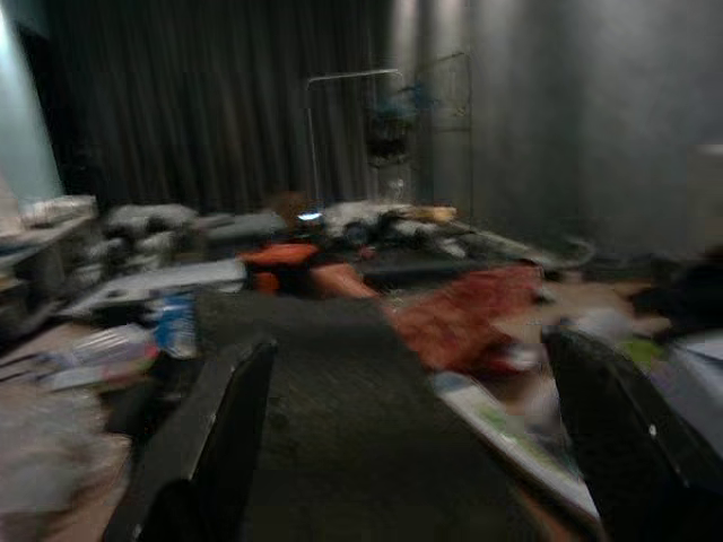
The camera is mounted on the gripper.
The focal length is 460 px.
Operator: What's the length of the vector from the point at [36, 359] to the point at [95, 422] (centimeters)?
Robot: around 20.8 centimeters
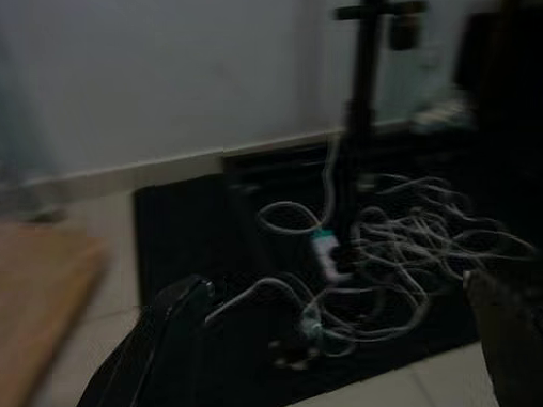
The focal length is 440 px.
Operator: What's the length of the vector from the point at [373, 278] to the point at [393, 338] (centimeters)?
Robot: around 17.0 centimeters
